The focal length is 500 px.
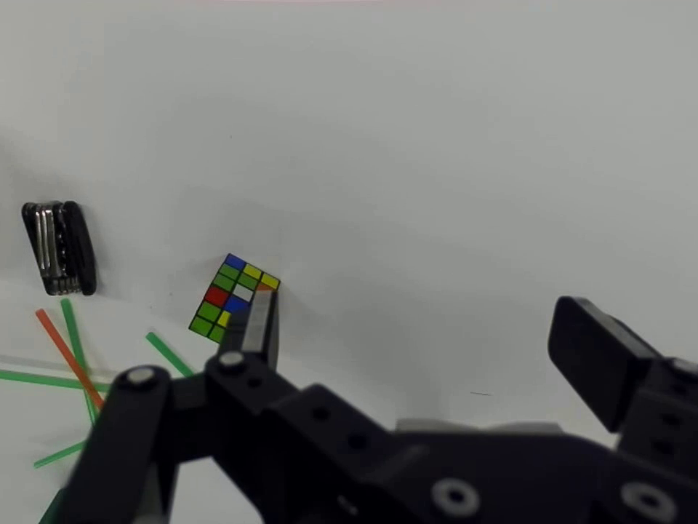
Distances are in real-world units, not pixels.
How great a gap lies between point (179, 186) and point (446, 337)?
27.3 cm

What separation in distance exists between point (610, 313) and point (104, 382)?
0.50 metres

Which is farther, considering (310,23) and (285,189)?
(285,189)

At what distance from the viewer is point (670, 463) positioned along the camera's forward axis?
3.29 inches

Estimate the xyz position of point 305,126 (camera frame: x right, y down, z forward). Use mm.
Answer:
(-34, -104, 379)

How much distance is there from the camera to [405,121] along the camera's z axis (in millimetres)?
376

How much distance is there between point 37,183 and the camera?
0.41 metres

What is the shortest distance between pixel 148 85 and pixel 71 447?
0.44m

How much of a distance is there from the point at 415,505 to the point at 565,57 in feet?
1.18

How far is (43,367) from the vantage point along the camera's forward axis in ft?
1.67

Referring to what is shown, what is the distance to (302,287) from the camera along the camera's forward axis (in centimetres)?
44.9

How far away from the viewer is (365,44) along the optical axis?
13.80 inches

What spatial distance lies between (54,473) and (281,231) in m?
0.45

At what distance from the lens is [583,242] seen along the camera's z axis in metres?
0.42

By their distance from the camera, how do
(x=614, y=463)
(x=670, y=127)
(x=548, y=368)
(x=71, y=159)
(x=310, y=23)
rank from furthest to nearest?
(x=548, y=368)
(x=71, y=159)
(x=670, y=127)
(x=310, y=23)
(x=614, y=463)

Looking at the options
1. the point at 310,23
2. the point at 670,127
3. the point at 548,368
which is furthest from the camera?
the point at 548,368

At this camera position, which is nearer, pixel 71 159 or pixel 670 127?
pixel 670 127

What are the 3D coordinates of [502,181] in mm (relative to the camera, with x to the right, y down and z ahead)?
(117, -62, 395)

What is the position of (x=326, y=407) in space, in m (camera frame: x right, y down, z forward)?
(-0.004, 0.027, 0.093)

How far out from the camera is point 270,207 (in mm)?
412

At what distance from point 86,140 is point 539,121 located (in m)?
0.35

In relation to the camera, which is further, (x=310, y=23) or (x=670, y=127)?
(x=670, y=127)

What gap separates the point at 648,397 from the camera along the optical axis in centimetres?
10.2
